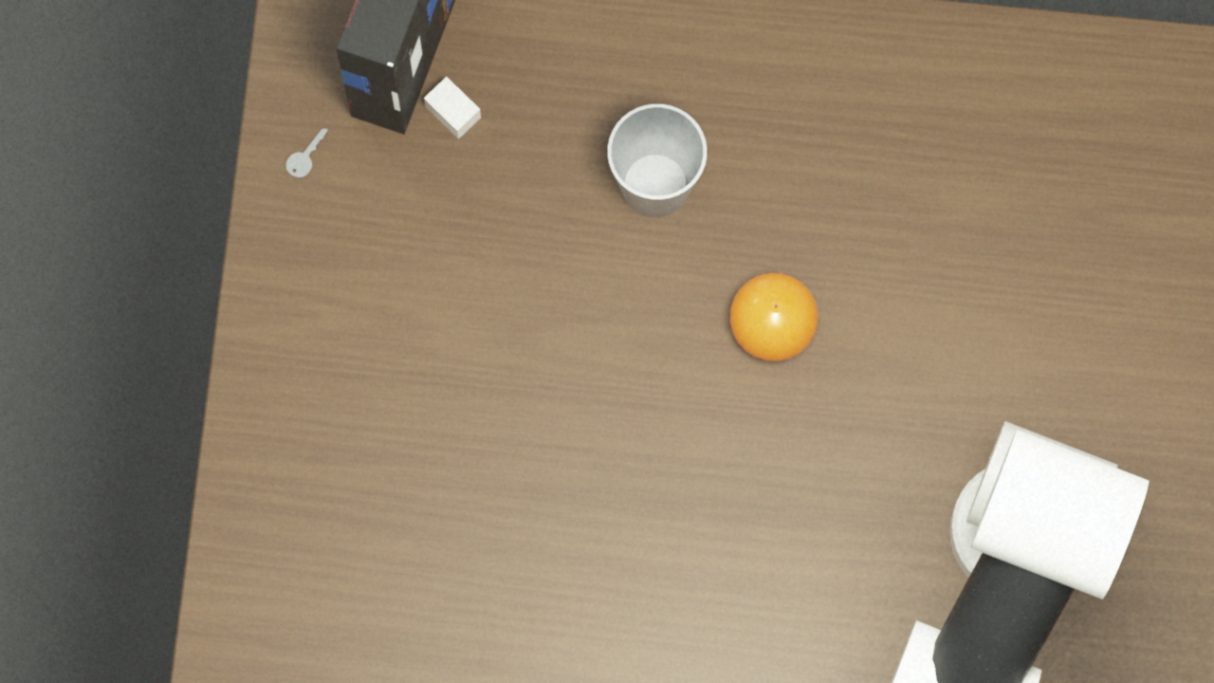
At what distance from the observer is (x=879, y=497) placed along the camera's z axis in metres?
3.49

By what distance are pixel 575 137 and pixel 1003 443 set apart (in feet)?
1.85

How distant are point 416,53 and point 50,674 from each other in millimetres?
1054

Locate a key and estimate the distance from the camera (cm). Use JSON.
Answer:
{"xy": [303, 158], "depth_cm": 356.1}

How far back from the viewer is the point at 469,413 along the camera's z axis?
3507mm

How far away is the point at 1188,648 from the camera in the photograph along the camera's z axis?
3456 mm

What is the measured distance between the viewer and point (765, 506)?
3.49m

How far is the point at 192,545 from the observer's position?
3476 mm

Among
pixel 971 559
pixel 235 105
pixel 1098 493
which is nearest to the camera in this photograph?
pixel 1098 493

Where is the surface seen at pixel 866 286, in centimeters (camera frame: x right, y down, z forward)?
(24.5, -5.2, 353.7)

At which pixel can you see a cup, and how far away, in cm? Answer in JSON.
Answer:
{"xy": [656, 158], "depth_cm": 356.1}

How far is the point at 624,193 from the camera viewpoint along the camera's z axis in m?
3.49

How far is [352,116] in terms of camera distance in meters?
3.57

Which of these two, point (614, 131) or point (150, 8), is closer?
point (614, 131)

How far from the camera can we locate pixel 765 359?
3.48 meters

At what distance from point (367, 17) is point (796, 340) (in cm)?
49.5

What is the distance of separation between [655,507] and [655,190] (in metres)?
0.30

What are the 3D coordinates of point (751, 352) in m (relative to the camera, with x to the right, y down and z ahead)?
(0.134, 0.010, 3.479)
